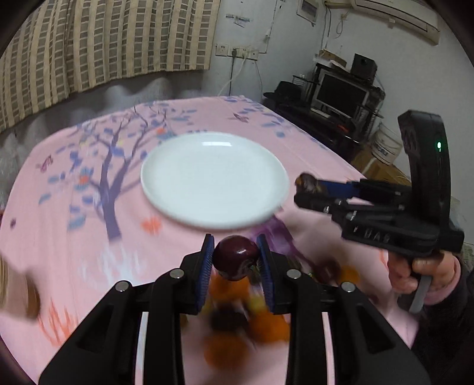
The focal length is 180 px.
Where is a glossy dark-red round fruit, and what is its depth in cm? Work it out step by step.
Location: (235, 257)
Endpoints: (216, 244), (250, 267)
Apparent size = √((250 − 216)² + (267 − 244)²) = 41 px
Actual size ≈ 2.6 cm
Depth = focal length × actual size / apparent size = 180 × 2.6 / 41 = 11.4 cm
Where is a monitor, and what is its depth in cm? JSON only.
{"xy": [341, 92], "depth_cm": 110.7}
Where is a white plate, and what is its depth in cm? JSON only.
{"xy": [213, 181], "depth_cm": 32.4}
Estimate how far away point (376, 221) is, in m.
0.098
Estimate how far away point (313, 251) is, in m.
0.249
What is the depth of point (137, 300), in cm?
6.4
